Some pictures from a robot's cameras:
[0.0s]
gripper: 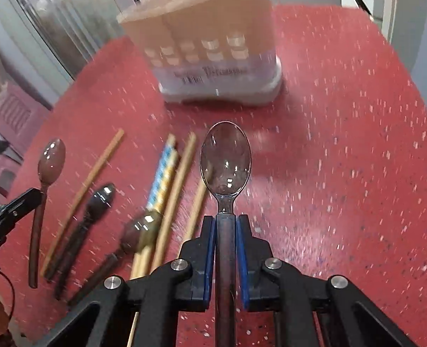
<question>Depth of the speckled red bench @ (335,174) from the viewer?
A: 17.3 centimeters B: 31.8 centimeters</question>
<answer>A: 17.3 centimeters</answer>
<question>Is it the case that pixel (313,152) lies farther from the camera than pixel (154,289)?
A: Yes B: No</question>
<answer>A: Yes</answer>
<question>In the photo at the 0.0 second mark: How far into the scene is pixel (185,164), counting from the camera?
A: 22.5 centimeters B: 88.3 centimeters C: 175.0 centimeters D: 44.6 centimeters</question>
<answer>A: 22.5 centimeters</answer>
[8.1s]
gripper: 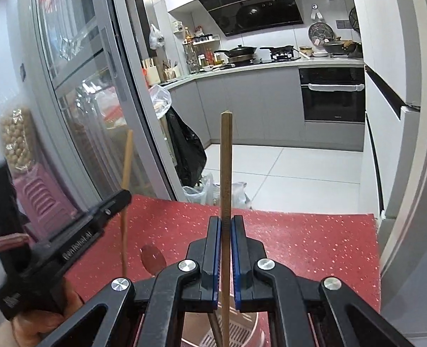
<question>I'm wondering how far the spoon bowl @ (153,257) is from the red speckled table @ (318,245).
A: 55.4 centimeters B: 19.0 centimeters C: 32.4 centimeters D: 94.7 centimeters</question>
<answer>C: 32.4 centimeters</answer>
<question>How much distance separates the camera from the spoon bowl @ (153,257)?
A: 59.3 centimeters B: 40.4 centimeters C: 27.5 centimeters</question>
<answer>C: 27.5 centimeters</answer>
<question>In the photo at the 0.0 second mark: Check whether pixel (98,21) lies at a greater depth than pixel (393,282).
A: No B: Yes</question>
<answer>B: Yes</answer>
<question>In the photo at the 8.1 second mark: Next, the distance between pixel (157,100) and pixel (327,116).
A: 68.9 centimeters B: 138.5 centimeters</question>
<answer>B: 138.5 centimeters</answer>
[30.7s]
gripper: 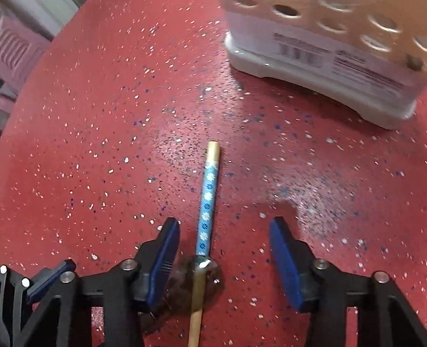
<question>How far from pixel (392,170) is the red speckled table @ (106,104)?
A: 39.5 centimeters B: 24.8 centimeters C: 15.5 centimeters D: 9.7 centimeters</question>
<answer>B: 24.8 centimeters</answer>
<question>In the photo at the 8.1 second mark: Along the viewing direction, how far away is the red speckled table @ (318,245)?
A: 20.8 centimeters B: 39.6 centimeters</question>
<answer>B: 39.6 centimeters</answer>
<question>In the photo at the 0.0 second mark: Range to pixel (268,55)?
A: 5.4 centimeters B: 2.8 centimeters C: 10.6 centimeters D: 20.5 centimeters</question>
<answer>D: 20.5 centimeters</answer>
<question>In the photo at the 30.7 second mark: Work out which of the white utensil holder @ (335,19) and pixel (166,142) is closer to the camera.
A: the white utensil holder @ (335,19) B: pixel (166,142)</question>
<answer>A: the white utensil holder @ (335,19)</answer>
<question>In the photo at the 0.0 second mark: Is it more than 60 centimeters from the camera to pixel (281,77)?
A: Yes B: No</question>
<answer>B: No</answer>
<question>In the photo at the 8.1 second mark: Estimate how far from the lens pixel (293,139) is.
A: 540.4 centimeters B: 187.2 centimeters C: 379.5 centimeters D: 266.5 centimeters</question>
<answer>B: 187.2 centimeters</answer>
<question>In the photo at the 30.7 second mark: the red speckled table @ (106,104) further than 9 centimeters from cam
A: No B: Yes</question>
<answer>B: Yes</answer>
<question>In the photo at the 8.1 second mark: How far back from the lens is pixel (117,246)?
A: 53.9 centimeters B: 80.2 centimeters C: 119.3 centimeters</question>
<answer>A: 53.9 centimeters</answer>
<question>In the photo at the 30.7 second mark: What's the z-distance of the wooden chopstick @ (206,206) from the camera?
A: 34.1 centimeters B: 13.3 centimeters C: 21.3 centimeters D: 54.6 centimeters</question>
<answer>B: 13.3 centimeters</answer>
